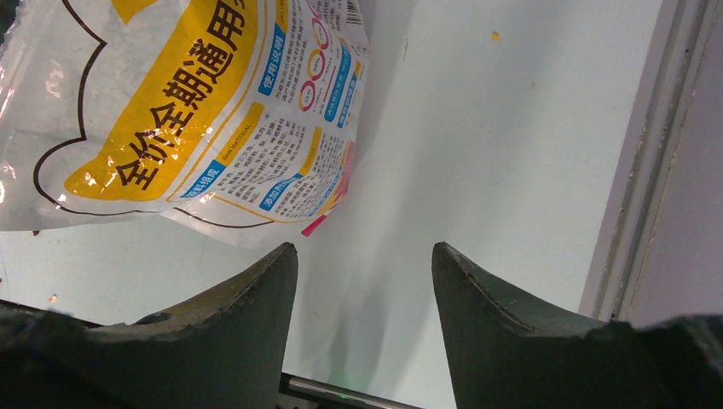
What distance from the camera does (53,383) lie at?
39 mm

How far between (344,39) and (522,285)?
0.31 metres

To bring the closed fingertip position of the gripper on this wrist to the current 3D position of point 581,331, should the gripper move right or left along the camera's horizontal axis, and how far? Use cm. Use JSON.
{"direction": "right", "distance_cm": 3.6}

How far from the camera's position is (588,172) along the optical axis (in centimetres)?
38.8

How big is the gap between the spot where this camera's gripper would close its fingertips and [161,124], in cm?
11.0

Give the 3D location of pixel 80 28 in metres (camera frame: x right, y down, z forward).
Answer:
(-0.098, -0.061, 0.126)

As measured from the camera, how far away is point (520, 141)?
0.39 metres

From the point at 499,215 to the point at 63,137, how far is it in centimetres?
37.0

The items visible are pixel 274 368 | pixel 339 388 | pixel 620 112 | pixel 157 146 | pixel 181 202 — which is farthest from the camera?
pixel 339 388

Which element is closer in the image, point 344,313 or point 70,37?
point 70,37

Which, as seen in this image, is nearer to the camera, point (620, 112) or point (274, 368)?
point (274, 368)

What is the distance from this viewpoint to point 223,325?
0.245ft

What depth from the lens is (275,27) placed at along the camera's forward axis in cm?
17.5

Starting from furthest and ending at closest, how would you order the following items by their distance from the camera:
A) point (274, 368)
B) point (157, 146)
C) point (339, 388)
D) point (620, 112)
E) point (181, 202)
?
point (339, 388) → point (620, 112) → point (181, 202) → point (157, 146) → point (274, 368)

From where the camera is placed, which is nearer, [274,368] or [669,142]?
[274,368]

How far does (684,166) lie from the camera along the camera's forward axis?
401 mm

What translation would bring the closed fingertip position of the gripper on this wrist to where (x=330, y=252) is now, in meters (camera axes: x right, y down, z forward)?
(-0.038, 0.036, 0.268)

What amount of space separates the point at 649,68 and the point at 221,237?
1.466 ft

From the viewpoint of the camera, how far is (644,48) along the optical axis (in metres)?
0.38

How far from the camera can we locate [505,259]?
40.2cm

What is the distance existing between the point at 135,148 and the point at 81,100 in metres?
0.03

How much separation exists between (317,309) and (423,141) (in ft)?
0.74

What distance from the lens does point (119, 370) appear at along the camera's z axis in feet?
0.16

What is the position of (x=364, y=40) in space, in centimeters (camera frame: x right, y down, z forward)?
(0.0, -12.8, 28.5)

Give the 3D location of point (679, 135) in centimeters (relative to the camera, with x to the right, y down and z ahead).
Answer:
(35.4, -7.9, 40.8)

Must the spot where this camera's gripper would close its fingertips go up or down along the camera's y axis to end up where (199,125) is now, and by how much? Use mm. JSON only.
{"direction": "up", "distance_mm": 56}

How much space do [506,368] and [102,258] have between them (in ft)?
1.67
